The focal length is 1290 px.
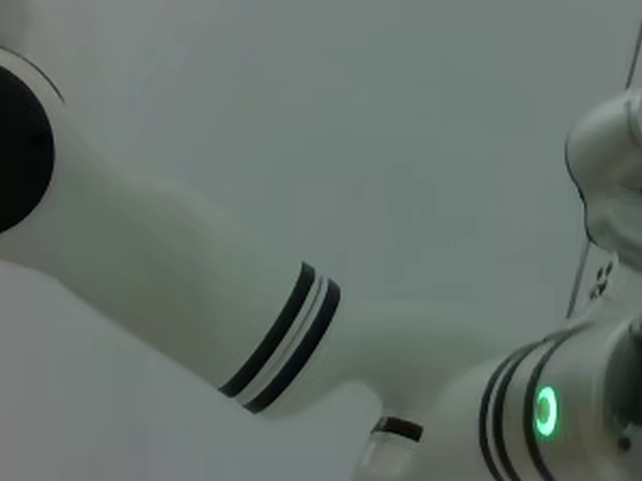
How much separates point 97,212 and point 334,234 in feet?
1.19

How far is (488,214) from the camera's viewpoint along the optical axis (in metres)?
0.80

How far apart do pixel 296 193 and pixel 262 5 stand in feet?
0.38

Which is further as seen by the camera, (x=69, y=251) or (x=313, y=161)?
(x=313, y=161)

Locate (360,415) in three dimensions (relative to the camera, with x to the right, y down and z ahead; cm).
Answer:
(2.5, 11.0, 80.9)

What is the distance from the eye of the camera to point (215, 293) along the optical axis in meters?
0.47

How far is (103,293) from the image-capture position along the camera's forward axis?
46.6 cm

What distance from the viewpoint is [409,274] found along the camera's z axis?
0.80 meters

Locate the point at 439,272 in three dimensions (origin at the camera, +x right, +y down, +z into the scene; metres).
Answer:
(0.073, 0.020, 0.799)

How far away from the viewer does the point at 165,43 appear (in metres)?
0.81

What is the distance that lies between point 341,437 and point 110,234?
38.5 cm

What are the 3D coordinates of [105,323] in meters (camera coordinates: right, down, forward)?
(-0.134, 0.052, 0.822)

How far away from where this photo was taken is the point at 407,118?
798mm

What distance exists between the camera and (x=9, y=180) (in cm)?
44.0

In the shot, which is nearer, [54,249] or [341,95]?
[54,249]

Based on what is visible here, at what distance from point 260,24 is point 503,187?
0.18 meters

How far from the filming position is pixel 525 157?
79.2cm

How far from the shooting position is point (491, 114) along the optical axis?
0.79 metres

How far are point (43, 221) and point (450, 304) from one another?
39.4cm

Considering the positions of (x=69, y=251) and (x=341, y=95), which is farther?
(x=341, y=95)
